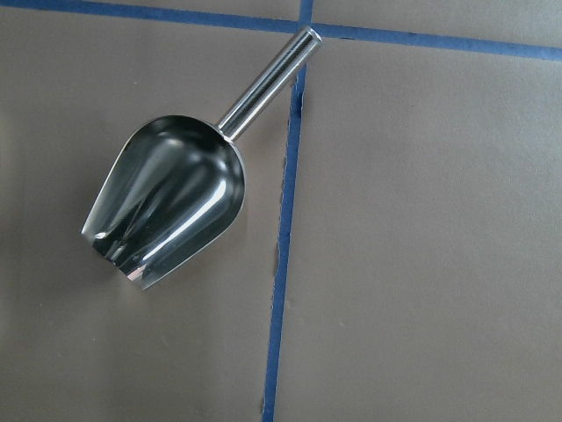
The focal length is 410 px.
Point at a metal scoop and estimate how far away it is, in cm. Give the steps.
Location: (170, 195)
Edge pixels: (104, 256), (320, 40)
Size in the image = sqrt((320 - 104)^2 + (256 - 40)^2) = 305 px
Actual size: about 23.3 cm
Distance from the camera = focal length * actual size / size in the image = 410 * 23.3 / 305 = 31.3 cm
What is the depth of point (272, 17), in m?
0.329
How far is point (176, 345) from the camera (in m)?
0.348
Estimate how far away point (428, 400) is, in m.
0.355
